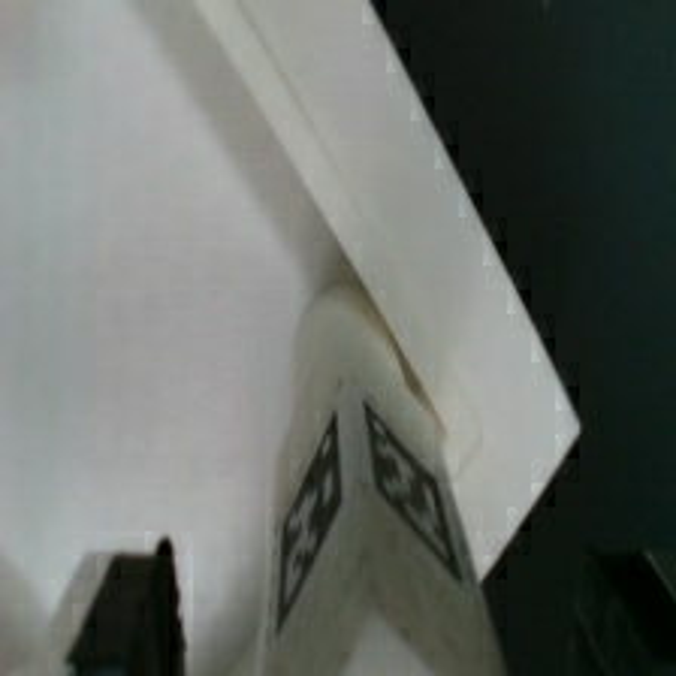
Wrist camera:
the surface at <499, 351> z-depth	0.129 m.
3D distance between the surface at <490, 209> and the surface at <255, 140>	0.073 m.
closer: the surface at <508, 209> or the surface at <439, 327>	The surface at <439, 327>.
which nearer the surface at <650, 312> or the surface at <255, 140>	The surface at <255, 140>.
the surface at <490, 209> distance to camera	0.149 m.
